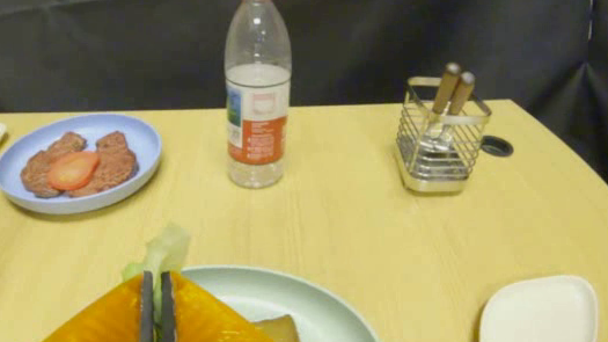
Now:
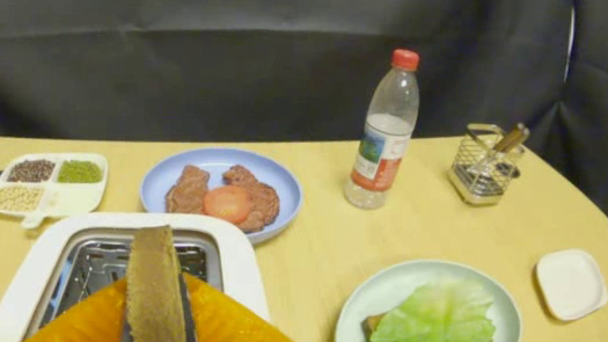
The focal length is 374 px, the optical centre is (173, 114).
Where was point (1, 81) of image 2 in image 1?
out of view
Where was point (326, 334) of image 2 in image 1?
hidden
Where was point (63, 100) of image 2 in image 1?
[2, 77]
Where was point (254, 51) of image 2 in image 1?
[175, 14]
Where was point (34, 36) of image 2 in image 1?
out of view
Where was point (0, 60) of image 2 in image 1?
out of view
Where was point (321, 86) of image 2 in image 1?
hidden
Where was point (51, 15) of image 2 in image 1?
out of view
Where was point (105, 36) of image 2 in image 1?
[30, 14]
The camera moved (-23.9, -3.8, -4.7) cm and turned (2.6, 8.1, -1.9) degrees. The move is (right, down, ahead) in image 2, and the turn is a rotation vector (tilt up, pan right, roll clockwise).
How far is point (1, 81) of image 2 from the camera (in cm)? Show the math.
Match in image 1: out of view, so can't triangulate
Depth ≈ 69.3 cm
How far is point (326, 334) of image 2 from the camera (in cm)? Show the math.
Match in image 1: hidden, so can't triangulate
Depth ≈ 25.3 cm
